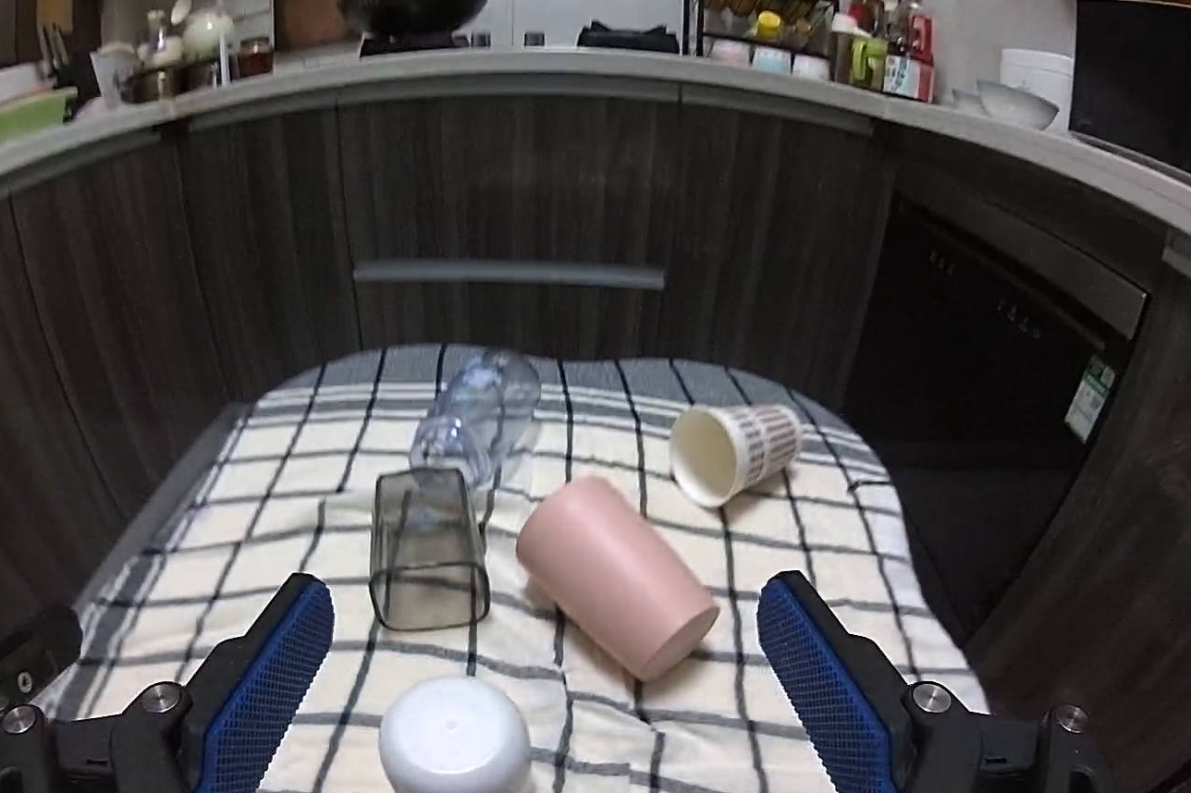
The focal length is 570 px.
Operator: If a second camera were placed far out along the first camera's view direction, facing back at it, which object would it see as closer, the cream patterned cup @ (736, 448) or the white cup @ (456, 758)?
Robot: the cream patterned cup
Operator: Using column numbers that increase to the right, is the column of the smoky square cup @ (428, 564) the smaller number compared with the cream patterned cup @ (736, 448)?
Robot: yes
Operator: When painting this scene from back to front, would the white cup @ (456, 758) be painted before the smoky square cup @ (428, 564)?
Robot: no
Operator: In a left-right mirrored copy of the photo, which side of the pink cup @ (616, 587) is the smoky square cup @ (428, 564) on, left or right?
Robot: right
